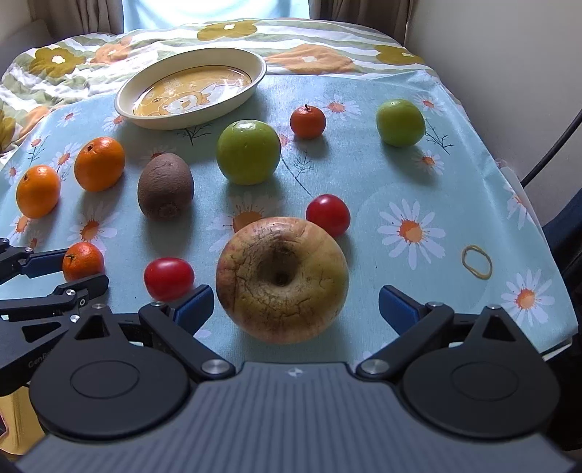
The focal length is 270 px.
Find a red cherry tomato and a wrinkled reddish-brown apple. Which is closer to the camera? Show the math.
Red cherry tomato: at (328, 211), depth ≈ 19.4 cm
Wrinkled reddish-brown apple: at (282, 273), depth ≈ 13.2 cm
Depths: 13.2 < 19.4
Closer to the camera: wrinkled reddish-brown apple
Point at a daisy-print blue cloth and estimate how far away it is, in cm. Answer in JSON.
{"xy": [431, 199], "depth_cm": 23.5}
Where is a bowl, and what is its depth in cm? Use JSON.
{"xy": [184, 106], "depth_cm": 29.1}
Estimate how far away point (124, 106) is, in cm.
26.9
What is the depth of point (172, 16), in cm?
112.0
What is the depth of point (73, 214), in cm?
20.8
